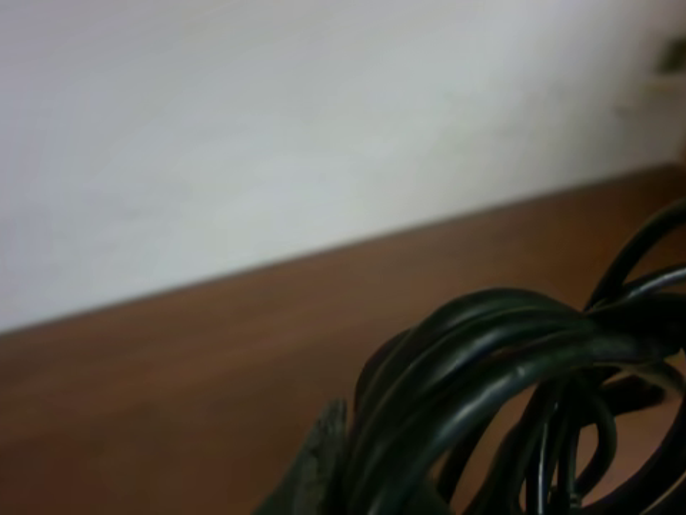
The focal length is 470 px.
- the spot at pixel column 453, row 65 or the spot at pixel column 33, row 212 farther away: The spot at pixel column 453, row 65
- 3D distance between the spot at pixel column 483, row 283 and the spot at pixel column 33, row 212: 52.0 cm
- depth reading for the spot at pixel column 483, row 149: 65.5 cm
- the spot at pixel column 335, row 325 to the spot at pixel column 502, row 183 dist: 36.3 cm
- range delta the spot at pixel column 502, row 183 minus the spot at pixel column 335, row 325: 16.2 cm
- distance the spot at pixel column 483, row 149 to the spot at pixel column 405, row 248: 18.1 cm
